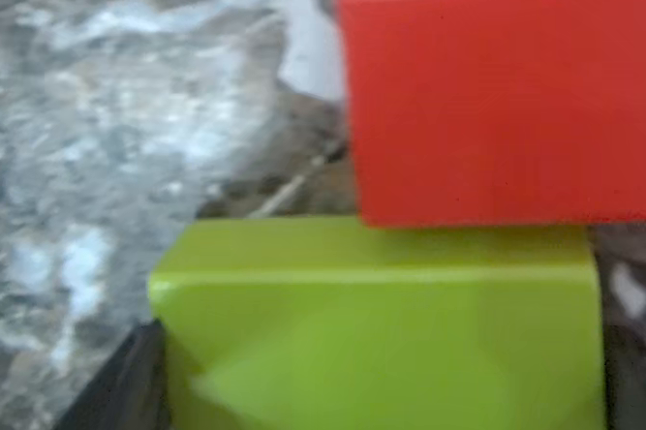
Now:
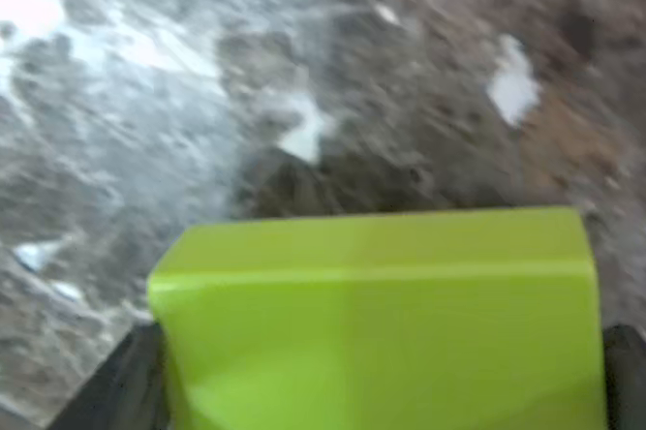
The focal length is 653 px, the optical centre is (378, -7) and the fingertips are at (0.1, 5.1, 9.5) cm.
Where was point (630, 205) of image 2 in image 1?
[22, 107]
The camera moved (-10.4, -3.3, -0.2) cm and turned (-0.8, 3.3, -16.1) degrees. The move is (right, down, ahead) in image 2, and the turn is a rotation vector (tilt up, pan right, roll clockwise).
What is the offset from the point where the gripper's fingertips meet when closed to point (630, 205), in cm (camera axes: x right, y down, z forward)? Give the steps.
In image 1: (22, 107)
Lens distortion: small
Corrected for the turn = (22, 107) rotated by (0.8, -3.3, 16.1) degrees = (-45, -10)
Parallax in x = -45 - 630 = -675 px
Pixels from centre = -45 - 378 = -423 px
Depth = (focal length * move right - pixels from centre * move ahead) / parallax = (653 * (-10.4) - (-423) * (-0.2)) / (-675) = (-6791.2 - 84.6) / (-675) = -6875.8 / (-675) = 10.2 cm
Right of the camera: about 3.9 cm
Down from the camera: about 3.1 cm
Offset = (right, down, depth) - fingertips = (3.9, 3.1, 10.2) - (0.1, 5.1, 9.5) = (3.8, -2.0, 0.7) cm
If I closed now, would that point be between the fingertips? no
